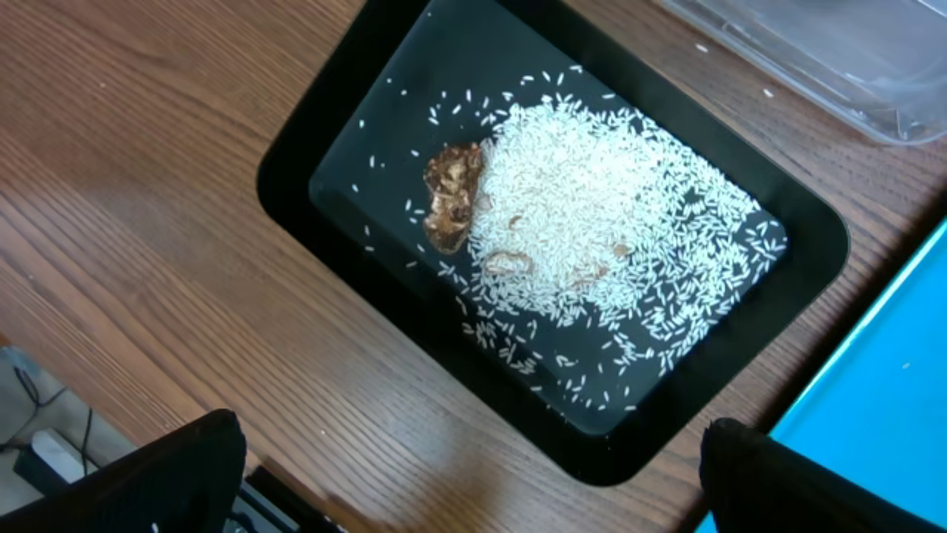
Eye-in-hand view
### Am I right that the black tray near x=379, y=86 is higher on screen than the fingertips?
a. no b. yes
b. yes

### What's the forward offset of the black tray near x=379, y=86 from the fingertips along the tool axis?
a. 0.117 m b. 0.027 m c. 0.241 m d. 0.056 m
c. 0.241 m

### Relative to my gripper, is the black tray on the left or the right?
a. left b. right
a. left

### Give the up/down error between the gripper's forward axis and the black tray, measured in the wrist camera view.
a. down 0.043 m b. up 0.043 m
b. up 0.043 m

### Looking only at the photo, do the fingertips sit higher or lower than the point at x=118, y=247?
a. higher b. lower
b. lower

